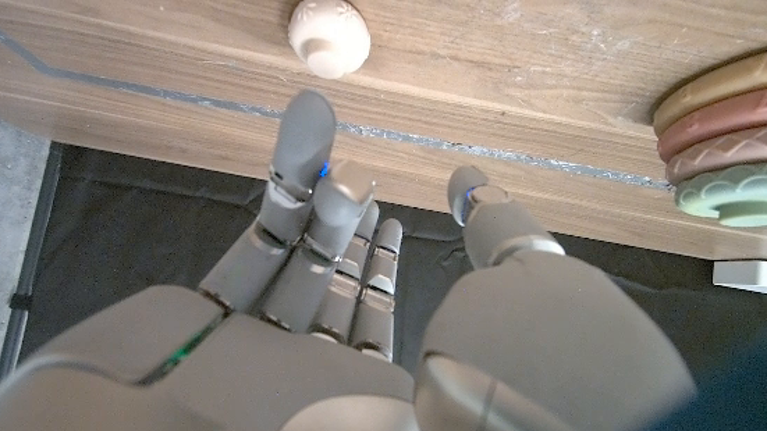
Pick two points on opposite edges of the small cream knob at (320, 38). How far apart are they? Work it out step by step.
Real size ≈ 5.0 cm
Edges: (288, 38), (370, 38)
Size in pixels = 370 − 288 = 82 px
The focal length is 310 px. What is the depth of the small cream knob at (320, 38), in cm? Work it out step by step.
Depth = focal length × real size ÷ size in pixels = 310 × 5.0 ÷ 82 = 18.9 cm
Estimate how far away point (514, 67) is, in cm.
20.8
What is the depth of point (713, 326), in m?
0.617
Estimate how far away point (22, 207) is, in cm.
53.6
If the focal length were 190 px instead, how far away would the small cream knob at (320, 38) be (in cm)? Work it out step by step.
Depth = focal length × real size ÷ size in pixels = 190 × 5.0 ÷ 82 = 11.6 cm
